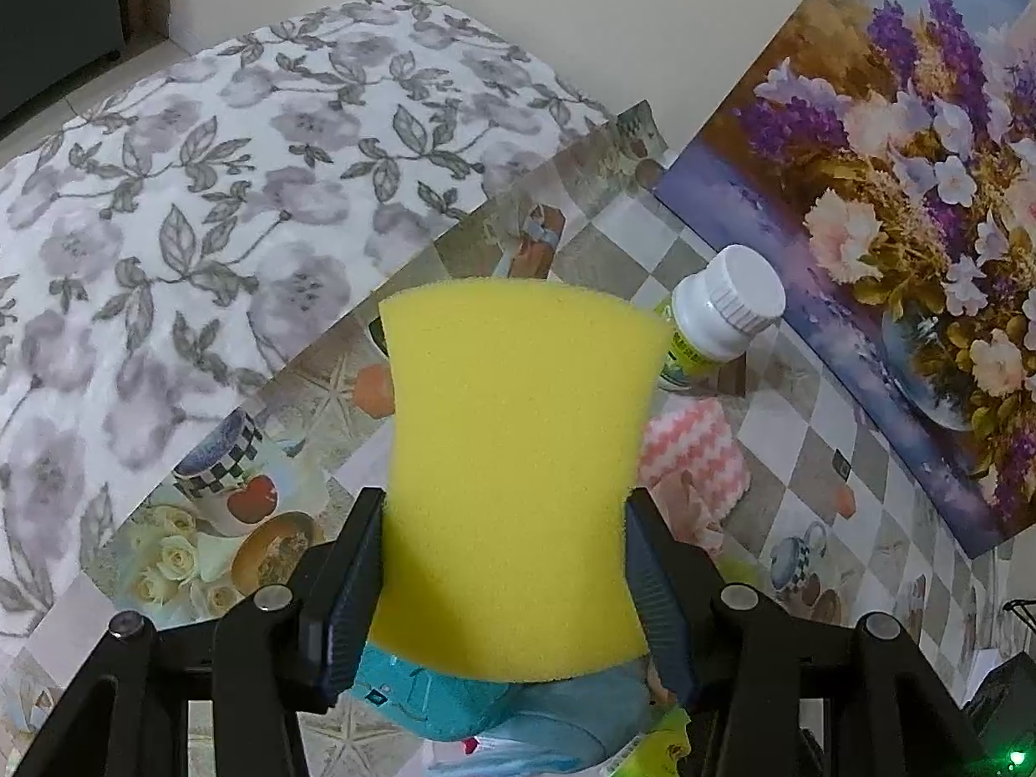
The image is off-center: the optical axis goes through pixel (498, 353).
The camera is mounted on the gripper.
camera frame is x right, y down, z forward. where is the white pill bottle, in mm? (124, -35, 265)
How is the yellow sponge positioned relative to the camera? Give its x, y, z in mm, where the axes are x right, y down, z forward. (5, 4, 119)
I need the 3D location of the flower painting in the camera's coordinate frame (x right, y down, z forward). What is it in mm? (327, -123, 313)
